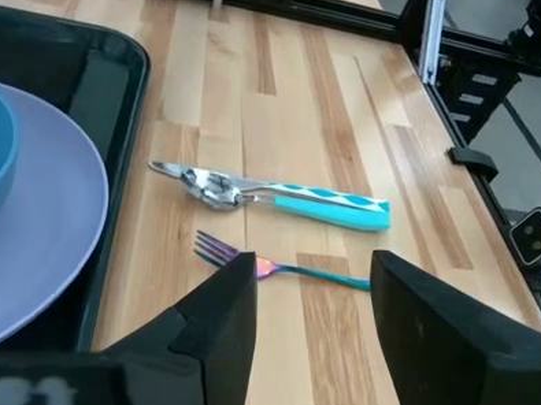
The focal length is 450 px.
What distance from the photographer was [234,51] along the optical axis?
0.573m

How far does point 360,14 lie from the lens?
73.0 cm

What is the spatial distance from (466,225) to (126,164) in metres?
0.343

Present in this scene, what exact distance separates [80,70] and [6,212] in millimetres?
204

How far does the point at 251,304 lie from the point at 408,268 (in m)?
0.034

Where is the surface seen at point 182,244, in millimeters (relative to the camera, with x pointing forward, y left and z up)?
(354, 69, -33)

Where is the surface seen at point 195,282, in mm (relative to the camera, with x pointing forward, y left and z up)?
(334, 56, -60)

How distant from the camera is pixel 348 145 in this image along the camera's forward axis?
50.2 cm

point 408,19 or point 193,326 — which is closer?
point 193,326

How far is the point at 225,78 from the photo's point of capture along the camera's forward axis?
0.526 meters

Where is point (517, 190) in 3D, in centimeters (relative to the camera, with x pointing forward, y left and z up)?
(210.2, -118.6, 5.6)

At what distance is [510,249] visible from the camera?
44.9 cm

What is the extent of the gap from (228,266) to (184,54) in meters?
0.492

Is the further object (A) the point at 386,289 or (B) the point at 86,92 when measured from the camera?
(B) the point at 86,92

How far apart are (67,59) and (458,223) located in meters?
0.446

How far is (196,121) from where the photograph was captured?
0.459m

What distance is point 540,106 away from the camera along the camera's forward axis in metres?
2.800

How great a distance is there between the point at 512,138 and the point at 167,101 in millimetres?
2472

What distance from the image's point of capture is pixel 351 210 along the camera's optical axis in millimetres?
415

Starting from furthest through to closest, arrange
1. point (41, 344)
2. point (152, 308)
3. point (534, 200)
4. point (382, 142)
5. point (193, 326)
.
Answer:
point (534, 200), point (382, 142), point (152, 308), point (41, 344), point (193, 326)

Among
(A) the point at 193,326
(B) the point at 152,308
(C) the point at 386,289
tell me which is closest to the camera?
(A) the point at 193,326

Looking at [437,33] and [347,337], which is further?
[437,33]

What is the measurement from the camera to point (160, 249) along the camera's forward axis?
13.58 inches
